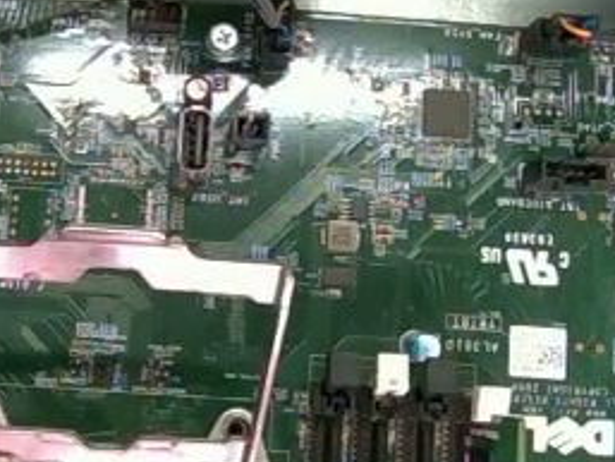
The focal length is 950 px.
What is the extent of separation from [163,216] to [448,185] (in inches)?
2.56

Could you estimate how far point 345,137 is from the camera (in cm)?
22.0

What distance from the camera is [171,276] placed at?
0.16 meters

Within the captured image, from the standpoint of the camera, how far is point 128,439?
202 mm

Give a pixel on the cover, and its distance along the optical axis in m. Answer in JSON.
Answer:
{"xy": [108, 257], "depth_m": 0.149}

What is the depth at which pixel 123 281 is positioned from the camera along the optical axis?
0.677 ft

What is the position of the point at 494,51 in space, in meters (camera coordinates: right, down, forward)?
(0.042, -0.041, 0.229)

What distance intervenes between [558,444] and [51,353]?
11.4 cm

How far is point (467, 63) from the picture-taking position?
0.23 meters

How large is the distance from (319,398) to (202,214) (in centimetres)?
4.8

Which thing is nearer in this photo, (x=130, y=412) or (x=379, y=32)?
(x=130, y=412)

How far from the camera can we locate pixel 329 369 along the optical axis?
0.20 meters

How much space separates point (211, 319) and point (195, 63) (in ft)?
0.19

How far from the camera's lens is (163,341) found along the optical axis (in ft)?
0.68

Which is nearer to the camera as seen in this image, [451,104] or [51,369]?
[51,369]

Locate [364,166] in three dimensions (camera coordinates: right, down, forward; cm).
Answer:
(1.2, -1.4, 22.0)

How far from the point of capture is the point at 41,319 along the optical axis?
202 millimetres
